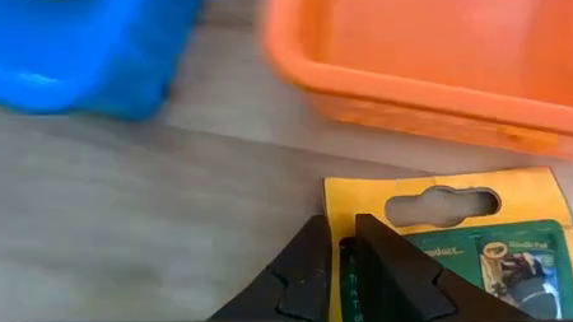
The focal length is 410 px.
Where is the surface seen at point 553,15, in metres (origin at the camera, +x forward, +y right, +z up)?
(0.127, 0.085, 0.046)

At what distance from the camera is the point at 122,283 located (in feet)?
0.369

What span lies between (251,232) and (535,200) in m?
0.082

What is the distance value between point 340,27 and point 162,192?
7.1 centimetres

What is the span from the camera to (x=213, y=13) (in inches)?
5.01

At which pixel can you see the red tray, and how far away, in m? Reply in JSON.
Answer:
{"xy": [503, 45], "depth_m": 0.125}

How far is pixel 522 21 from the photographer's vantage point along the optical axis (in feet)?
0.415

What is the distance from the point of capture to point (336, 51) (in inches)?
4.87

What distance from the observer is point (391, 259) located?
7.7 centimetres

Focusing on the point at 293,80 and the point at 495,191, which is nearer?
the point at 293,80

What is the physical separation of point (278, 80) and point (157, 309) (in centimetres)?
7.2

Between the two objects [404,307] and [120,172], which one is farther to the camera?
[120,172]

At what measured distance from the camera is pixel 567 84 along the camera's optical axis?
0.123 m

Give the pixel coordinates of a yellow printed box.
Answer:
(479, 275)

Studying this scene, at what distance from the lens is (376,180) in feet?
0.379

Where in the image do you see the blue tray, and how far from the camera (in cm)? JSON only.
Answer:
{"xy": [46, 36], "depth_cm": 12.0}

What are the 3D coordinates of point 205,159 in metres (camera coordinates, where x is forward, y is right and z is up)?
(0.119, -0.023, 0.000)

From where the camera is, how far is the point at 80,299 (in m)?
0.112

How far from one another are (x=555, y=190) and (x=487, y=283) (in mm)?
35

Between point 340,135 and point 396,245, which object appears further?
point 340,135
